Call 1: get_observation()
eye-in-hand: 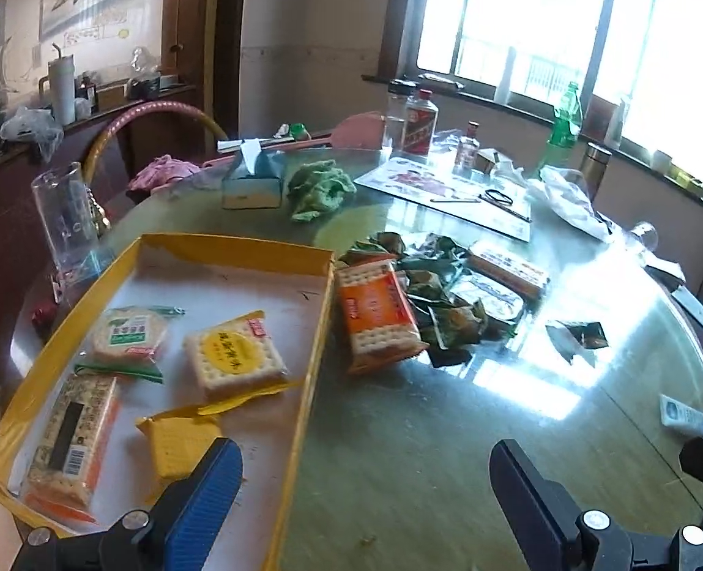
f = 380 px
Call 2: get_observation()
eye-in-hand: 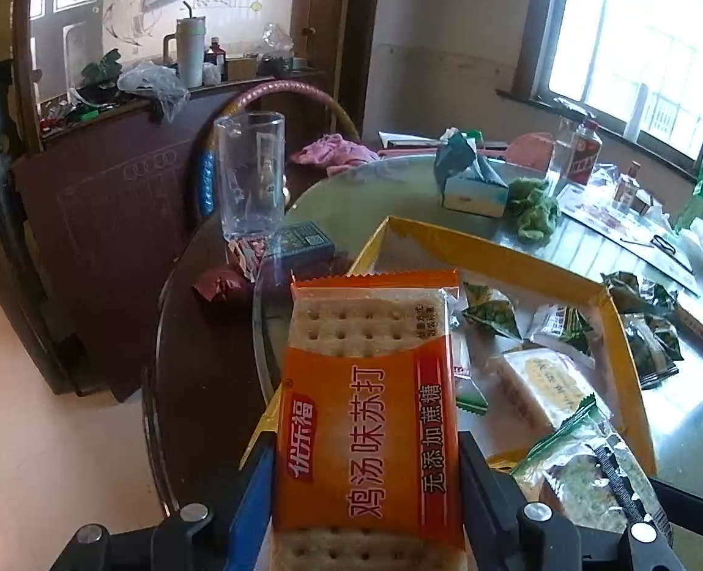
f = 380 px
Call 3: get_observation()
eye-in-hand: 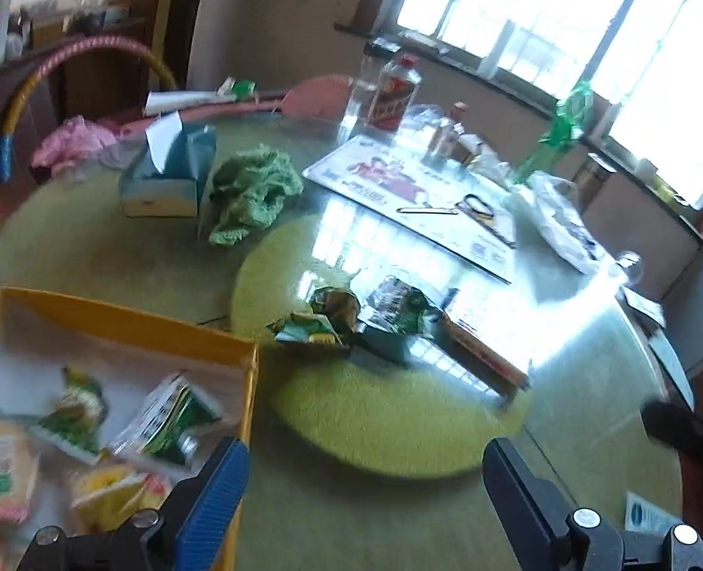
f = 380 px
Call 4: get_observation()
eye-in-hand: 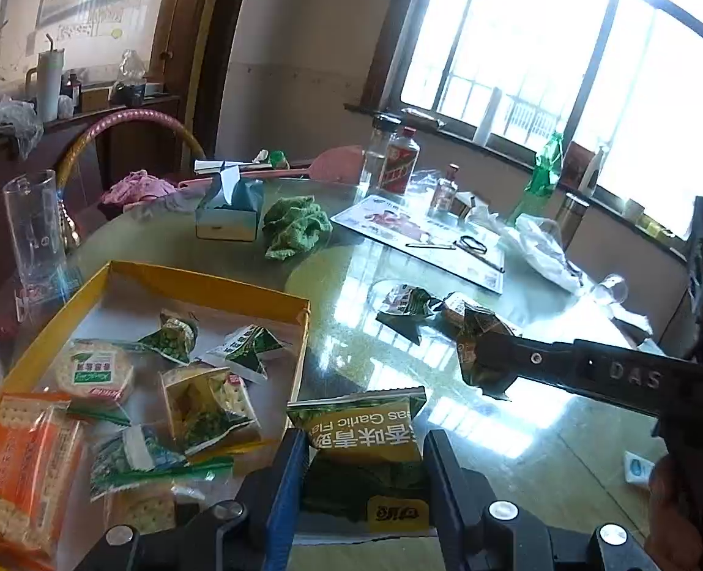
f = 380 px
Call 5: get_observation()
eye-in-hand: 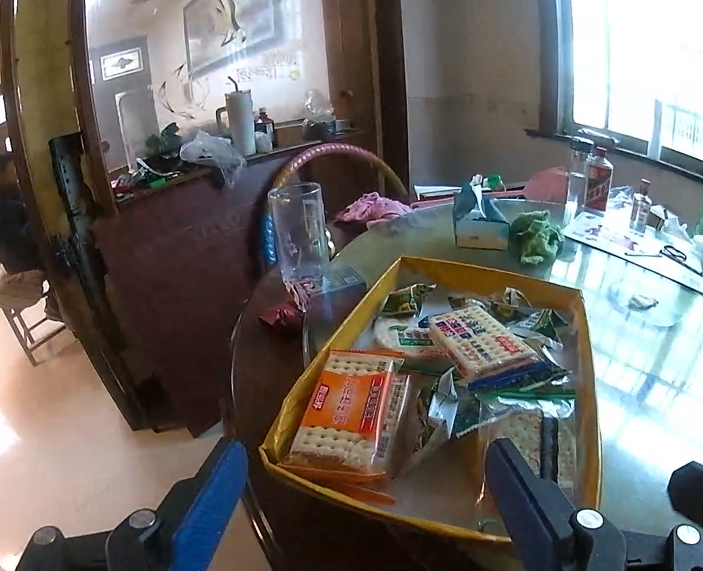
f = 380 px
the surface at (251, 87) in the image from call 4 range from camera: 179.9 cm.
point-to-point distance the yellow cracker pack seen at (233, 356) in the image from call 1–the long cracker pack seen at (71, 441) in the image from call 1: 14.6 cm.
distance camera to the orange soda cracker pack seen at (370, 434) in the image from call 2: 10.1 cm.
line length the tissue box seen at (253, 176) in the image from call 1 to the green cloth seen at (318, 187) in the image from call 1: 9.7 cm.
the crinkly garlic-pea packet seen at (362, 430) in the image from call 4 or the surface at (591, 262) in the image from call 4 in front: The crinkly garlic-pea packet seen at (362, 430) in the image from call 4.
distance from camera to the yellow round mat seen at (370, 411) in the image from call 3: 29.2 cm.
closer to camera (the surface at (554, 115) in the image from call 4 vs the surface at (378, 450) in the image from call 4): The surface at (378, 450) in the image from call 4.
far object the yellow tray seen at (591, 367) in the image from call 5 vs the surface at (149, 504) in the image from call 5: The surface at (149, 504) in the image from call 5.
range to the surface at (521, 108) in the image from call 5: 160.1 cm.
